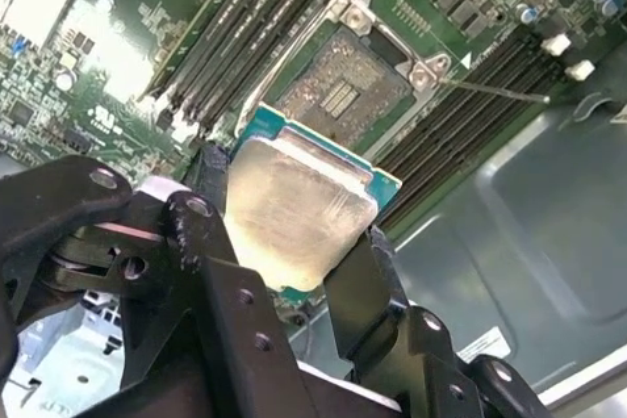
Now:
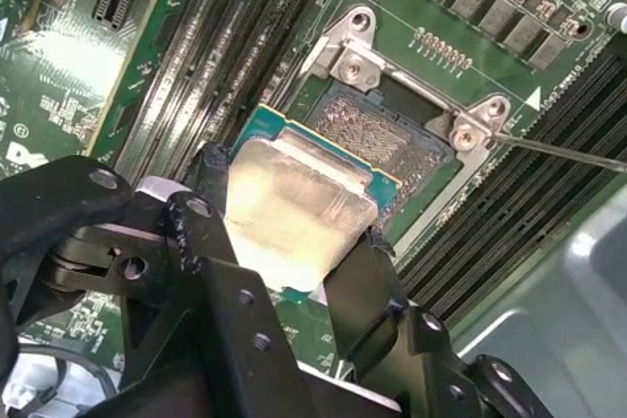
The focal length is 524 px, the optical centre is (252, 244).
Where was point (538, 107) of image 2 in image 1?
[468, 66]
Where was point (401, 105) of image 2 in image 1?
[382, 50]
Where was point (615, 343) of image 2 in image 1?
[497, 226]
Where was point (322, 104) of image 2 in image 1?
[331, 41]
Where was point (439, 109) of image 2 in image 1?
[405, 57]
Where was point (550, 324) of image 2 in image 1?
[460, 220]
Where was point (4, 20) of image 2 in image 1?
out of view
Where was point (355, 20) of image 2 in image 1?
out of view
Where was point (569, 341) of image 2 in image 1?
[470, 229]
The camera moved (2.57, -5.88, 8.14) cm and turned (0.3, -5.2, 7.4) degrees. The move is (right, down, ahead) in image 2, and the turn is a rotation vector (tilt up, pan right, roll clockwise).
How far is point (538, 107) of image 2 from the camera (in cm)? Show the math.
Match in image 1: (468, 66)
Lens distortion: small
Without the rotation = (468, 66) rotated by (-0.3, 5.2, -7.4) degrees = (499, 31)
Disparity in y = 31 - 107 = -76 px
Pixels from centre = 31 - 244 = -213 px
Depth = (focal length * move down - pixels from centre * move ahead) / disparity = (524 * (-5.88) - (-213) * 8.14) / (-76) = (-3081.12 - (-1733.82)) / (-76) = -1347.3 / (-76) = 17.7 cm
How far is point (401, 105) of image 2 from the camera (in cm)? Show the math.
Match in image 1: (382, 50)
Lens distortion: small
Without the rotation = (382, 50) rotated by (-0.3, 5.2, -7.4) degrees = (406, 30)
Disparity in y = 30 - 105 = -75 px
Pixels from centre = 30 - 244 = -214 px
Depth = (focal length * move down - pixels from centre * move ahead) / disparity = (524 * (-5.88) - (-214) * 8.14) / (-75) = (-3081.12 - (-1741.96)) / (-75) = -1339.16 / (-75) = 17.9 cm
